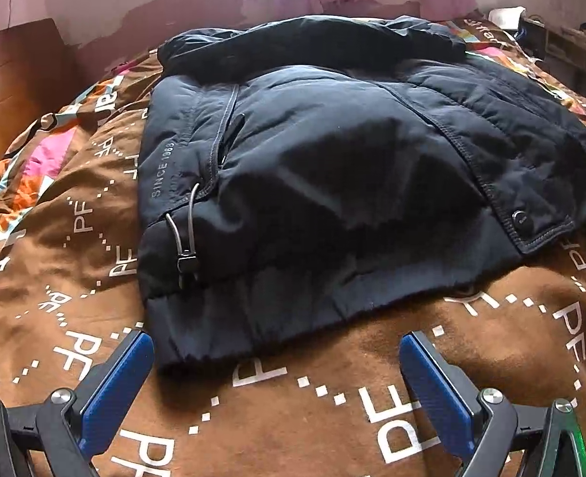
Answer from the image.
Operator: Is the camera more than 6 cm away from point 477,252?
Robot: yep
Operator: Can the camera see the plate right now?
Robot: nope
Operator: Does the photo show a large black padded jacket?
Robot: yep
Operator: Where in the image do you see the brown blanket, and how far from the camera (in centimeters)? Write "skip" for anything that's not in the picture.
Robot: 281,443, 9.2 cm
